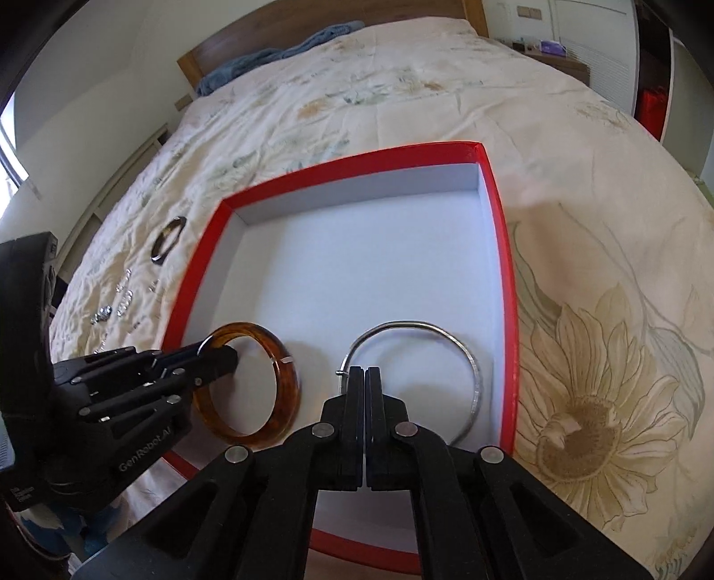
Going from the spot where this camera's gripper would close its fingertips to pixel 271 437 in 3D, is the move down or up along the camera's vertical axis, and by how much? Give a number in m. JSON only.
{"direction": "down", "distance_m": 0.035}

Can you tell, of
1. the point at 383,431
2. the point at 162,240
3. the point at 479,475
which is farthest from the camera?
the point at 162,240

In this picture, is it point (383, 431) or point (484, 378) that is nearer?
point (383, 431)

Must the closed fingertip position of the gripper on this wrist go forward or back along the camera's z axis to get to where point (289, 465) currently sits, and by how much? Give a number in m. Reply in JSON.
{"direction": "back", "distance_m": 0.069}

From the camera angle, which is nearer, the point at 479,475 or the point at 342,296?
the point at 479,475

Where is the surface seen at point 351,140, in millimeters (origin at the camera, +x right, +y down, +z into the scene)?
(-13, -170, 250)

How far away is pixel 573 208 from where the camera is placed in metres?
0.136

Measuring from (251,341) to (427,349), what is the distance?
0.109 m

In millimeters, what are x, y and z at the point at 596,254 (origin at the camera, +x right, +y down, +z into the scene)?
(140, -30, 119)

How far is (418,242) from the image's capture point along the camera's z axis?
168 millimetres

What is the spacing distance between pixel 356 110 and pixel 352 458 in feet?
1.264

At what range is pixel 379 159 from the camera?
0.158m

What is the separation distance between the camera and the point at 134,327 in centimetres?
23.9

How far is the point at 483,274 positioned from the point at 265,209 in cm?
17.2

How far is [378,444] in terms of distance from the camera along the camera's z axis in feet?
0.240

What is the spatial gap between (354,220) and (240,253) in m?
0.101

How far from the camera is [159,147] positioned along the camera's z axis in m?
1.414

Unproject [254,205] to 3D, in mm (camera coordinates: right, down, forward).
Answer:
(-90, -81, 203)

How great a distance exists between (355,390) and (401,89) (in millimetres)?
426

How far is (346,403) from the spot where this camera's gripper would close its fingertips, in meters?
0.035

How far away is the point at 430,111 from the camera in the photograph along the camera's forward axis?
24.6 cm

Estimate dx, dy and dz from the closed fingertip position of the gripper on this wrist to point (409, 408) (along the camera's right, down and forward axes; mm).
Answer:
(21, 15, -3)

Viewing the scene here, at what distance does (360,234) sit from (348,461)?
0.147 meters

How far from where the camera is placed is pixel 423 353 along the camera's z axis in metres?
0.136

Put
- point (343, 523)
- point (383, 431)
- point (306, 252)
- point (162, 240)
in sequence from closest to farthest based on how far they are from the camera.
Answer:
point (383, 431)
point (343, 523)
point (306, 252)
point (162, 240)

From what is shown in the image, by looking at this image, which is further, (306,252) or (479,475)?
(306,252)

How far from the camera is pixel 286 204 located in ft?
0.659
